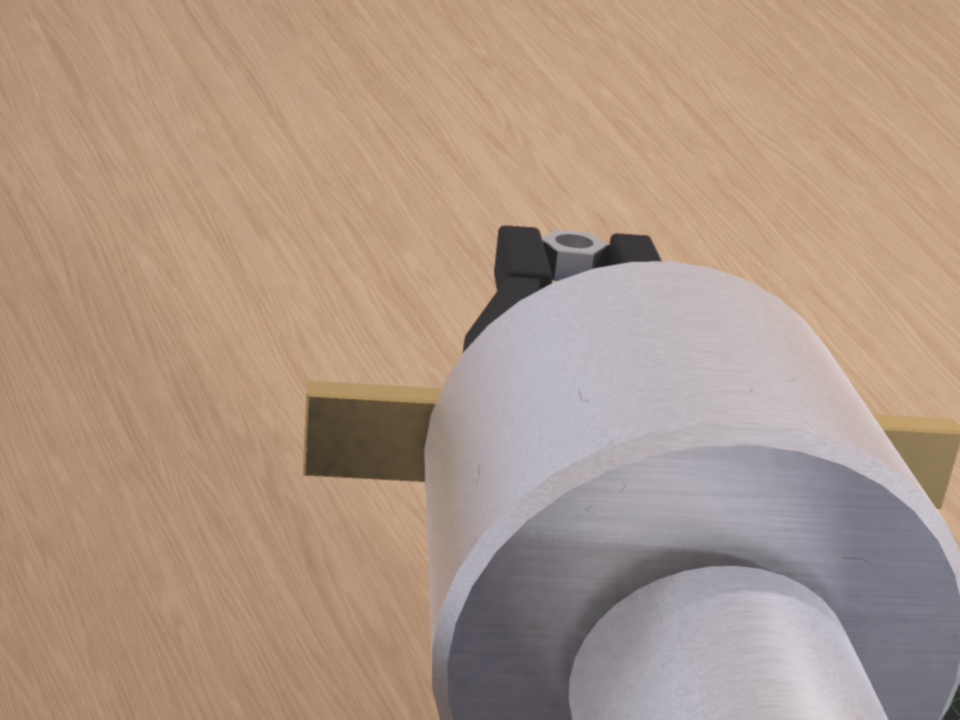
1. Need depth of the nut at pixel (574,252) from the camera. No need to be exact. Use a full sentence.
From the look of it, the nut at pixel (574,252) is 337 millimetres from the camera.
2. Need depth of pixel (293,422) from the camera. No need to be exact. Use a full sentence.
From the look of it, pixel (293,422) is 1833 millimetres from the camera.
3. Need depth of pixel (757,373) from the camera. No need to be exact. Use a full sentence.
From the look of it, pixel (757,373) is 195 millimetres from the camera.
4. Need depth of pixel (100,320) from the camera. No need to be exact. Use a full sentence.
From the look of it, pixel (100,320) is 1921 millimetres from the camera.
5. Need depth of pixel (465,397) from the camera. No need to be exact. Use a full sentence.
From the look of it, pixel (465,397) is 224 millimetres from the camera.
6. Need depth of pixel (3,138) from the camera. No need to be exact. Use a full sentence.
From the look of it, pixel (3,138) is 2144 millimetres from the camera.
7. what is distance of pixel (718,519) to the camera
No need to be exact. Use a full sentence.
In this image, the depth of pixel (718,519) is roughly 184 millimetres.
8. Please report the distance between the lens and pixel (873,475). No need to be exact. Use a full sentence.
From the viewpoint of this photo, pixel (873,475) is 183 millimetres away.
